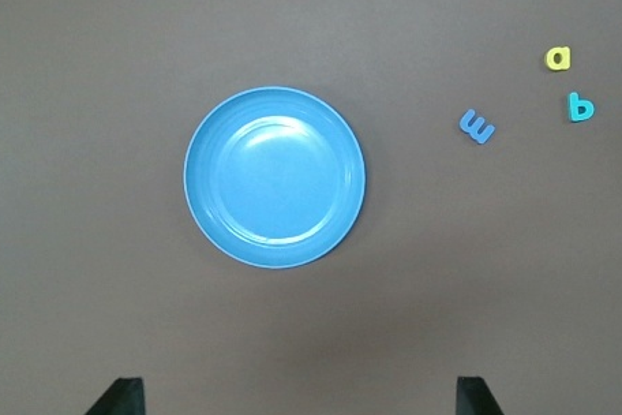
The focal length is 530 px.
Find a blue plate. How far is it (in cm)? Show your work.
Pixel: (274, 163)
Endpoints: (184, 178), (364, 178)
Apparent span = 364 - 184 = 180 px
Actual span ≈ 19.8 cm
Depth = focal length * actual span / apparent span = 530 * 19.8 / 180 = 58.3 cm
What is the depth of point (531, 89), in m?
0.581
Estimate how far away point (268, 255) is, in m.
0.591
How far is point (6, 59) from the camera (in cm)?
59.3
